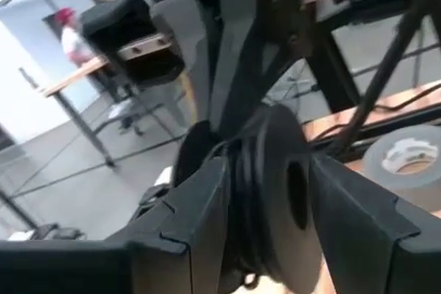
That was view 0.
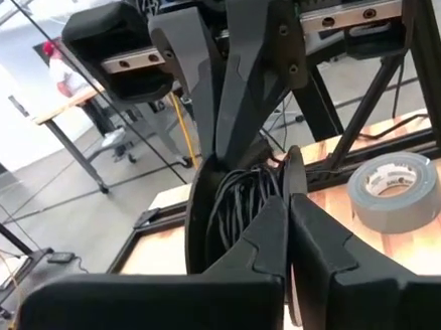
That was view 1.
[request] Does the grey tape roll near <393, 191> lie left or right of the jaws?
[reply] right
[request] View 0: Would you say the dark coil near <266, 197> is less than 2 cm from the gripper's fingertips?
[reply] yes
